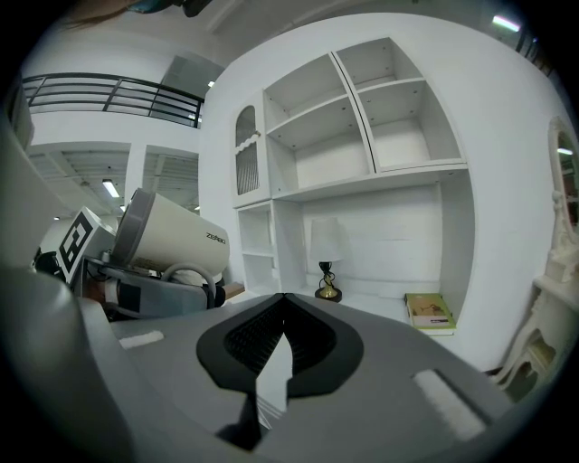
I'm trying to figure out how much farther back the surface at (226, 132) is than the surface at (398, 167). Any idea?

36 inches

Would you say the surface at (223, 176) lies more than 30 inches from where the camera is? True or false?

True

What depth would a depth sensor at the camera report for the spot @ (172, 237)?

4 inches

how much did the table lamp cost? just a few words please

can't tell from the photo

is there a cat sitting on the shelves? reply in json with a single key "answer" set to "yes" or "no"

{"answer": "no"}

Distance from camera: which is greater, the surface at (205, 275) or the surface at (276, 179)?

The surface at (276, 179)

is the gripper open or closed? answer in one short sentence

the gripper looks closed.

